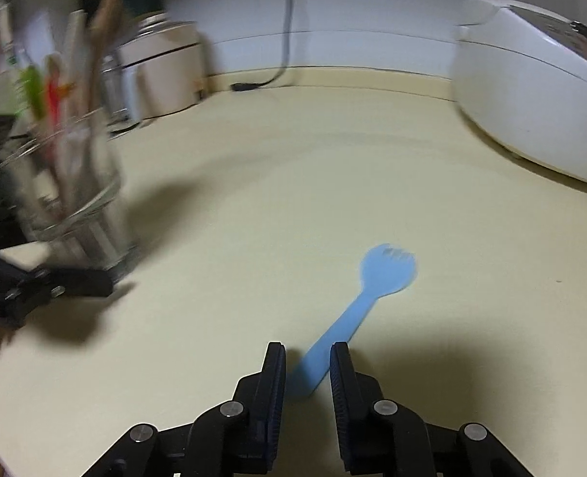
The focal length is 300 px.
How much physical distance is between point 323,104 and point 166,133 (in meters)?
0.257

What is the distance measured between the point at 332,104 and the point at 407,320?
411 mm

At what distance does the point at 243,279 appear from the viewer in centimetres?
17.4

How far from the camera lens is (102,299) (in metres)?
0.173

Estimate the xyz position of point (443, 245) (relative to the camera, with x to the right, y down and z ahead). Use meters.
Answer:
(0.099, 0.003, 0.181)

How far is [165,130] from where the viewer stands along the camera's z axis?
0.458 m

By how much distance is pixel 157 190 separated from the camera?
0.283m

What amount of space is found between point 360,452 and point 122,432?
117mm

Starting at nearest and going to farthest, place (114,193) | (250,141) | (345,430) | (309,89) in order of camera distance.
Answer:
(345,430)
(114,193)
(250,141)
(309,89)

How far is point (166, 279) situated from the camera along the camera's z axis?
18.0 cm

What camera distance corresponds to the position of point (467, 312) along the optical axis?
0.138m

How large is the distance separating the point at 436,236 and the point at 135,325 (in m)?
0.201

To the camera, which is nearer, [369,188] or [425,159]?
[369,188]

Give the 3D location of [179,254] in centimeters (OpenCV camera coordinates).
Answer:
(-8.0, 1.0, 19.9)

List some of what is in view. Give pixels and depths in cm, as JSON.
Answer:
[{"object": "blue fork", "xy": [357, 310], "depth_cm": 14.9}]

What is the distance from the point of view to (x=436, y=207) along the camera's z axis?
21.4cm

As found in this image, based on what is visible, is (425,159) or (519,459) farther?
(425,159)

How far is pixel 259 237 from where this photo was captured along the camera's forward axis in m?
0.203
